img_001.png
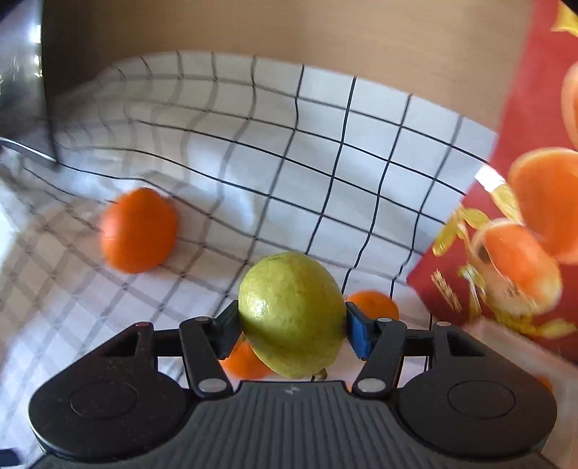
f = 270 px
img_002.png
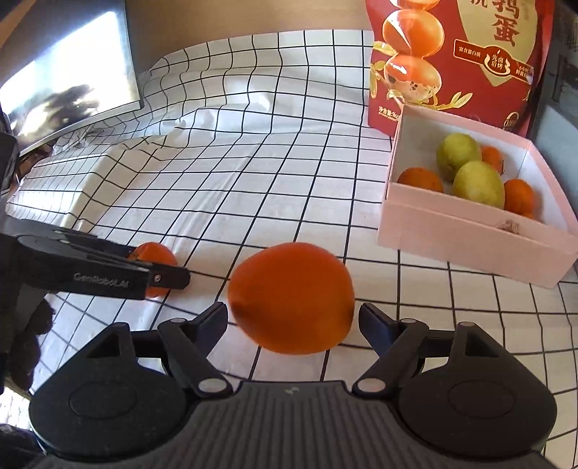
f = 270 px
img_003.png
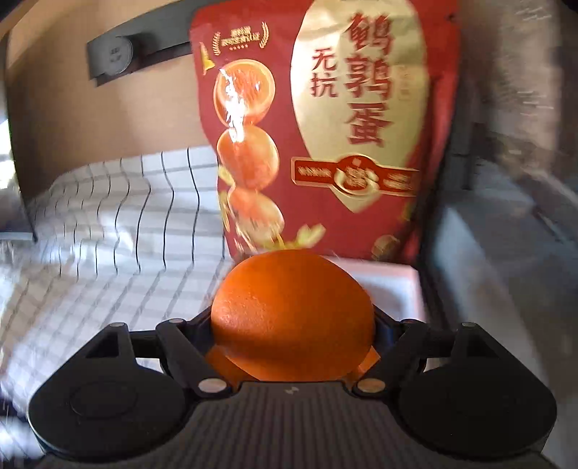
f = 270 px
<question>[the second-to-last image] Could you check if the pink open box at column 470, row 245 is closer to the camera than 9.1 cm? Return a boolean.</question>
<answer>false</answer>
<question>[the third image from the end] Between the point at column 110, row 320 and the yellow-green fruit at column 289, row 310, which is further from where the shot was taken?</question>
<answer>the point at column 110, row 320</answer>
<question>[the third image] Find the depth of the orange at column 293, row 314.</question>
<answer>9.3 cm</answer>
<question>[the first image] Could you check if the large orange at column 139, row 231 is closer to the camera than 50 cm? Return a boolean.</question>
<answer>true</answer>
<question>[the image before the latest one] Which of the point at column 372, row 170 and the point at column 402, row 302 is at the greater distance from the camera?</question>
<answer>the point at column 372, row 170</answer>
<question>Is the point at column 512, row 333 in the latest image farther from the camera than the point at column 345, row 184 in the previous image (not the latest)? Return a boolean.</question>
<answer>false</answer>
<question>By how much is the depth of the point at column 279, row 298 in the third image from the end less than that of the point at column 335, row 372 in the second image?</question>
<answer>6.0 cm</answer>
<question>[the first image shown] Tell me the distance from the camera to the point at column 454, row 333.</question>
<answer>7.4 cm</answer>
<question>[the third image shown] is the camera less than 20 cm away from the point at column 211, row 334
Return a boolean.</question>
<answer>true</answer>
